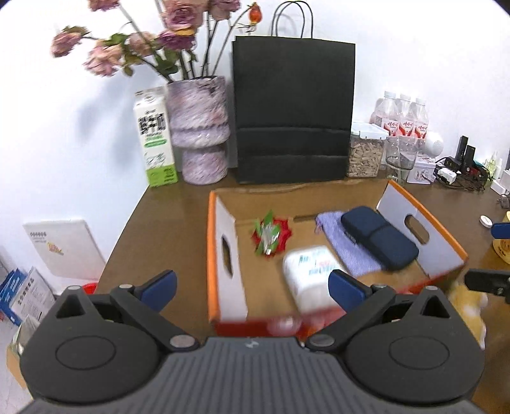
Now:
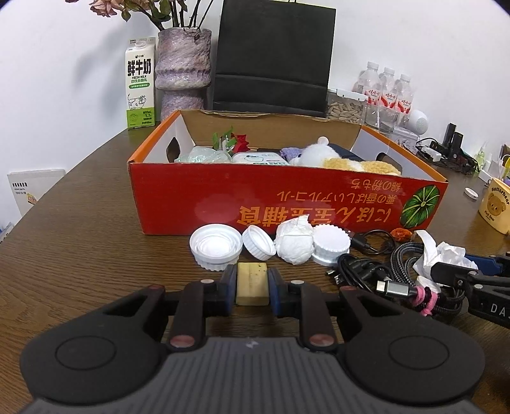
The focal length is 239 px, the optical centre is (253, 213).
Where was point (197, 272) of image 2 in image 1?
hidden
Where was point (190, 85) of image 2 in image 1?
[211, 143]
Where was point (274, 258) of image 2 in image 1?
hidden
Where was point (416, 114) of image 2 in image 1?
[432, 136]
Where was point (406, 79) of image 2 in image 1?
[421, 103]
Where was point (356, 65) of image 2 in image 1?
[372, 94]
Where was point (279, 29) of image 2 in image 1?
[297, 72]
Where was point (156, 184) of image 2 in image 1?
[238, 329]
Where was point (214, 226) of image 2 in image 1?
hidden
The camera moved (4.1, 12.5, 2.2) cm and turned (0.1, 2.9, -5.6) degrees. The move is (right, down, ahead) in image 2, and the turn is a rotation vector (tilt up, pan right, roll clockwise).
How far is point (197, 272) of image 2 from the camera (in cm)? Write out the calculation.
Match in image 1: hidden, so can't triangulate
Estimated depth ~ 17.7 cm
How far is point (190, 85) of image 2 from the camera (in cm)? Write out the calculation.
Match in image 1: (211, 143)
Lens distortion: too large to triangulate
Estimated depth ~ 45.8 cm
